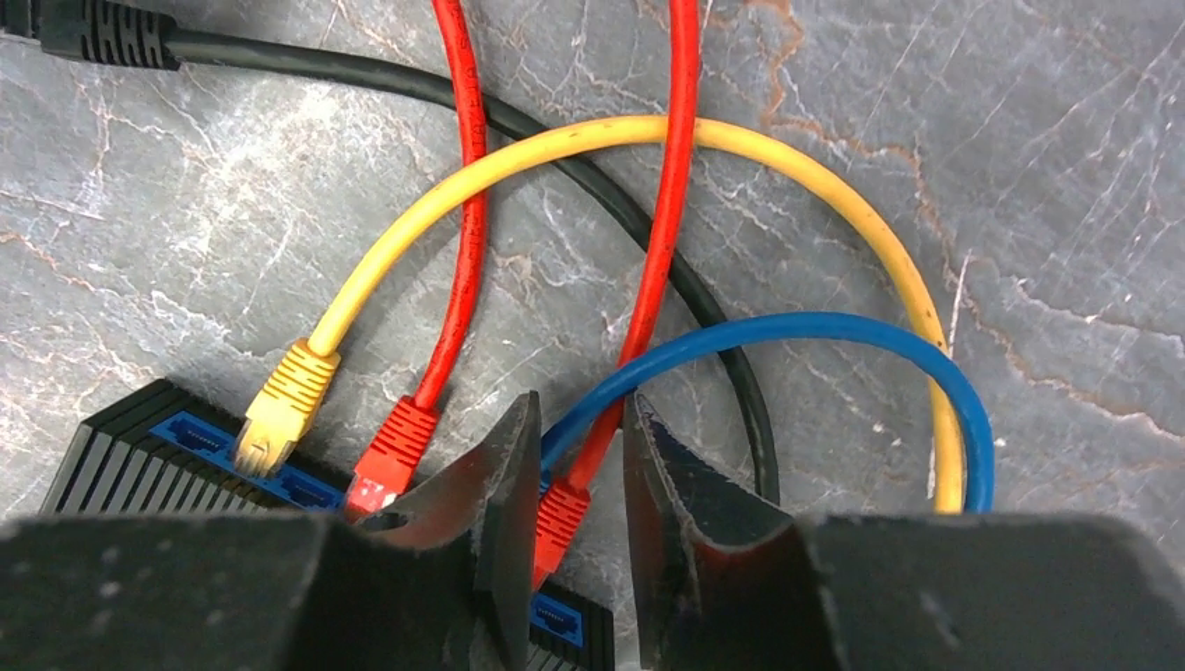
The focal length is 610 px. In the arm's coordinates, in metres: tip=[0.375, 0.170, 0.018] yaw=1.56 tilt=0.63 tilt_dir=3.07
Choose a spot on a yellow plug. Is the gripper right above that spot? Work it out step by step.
Yellow plug: pixel (285, 406)
Spot straight below the gripper: (583, 405)
Gap right in the picture ≈ -0.071 m
Gap up in the picture ≈ 0.002 m
Picture right, in the arm's axes = (cos(yaw), sin(yaw)) = (cos(1.56), sin(1.56)) = (0.011, 1.000)
Picture up, in the arm's axes = (-sin(yaw), cos(yaw)) = (-1.000, 0.011)
Move = gap right × picture right + gap up × picture up = -0.071 × (0.011, 1.000) + 0.002 × (-1.000, 0.011) = (-0.003, -0.071) m
New position = tip + move = (0.375, 0.170) + (-0.003, -0.071) = (0.372, 0.099) m
Distance to move = √((-0.003)² + (-0.071)²) = 0.071 m
Lined up (within 0.02 m)? 0.071 ≥ 0.02, so no
